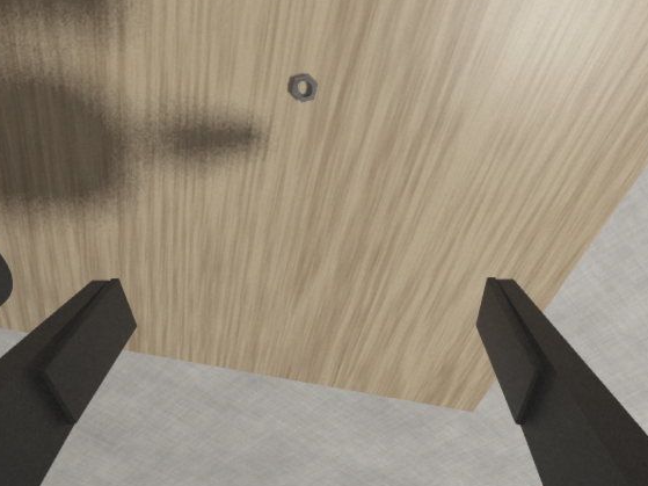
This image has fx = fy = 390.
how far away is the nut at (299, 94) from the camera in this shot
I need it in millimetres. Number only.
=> 214
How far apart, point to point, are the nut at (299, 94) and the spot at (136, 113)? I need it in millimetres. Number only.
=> 97
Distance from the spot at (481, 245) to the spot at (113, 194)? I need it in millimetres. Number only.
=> 250
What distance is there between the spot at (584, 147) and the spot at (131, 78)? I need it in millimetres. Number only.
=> 268
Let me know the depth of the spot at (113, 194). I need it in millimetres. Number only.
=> 258
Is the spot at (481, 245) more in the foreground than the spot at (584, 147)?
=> No.
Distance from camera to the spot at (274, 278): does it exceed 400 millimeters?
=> No.
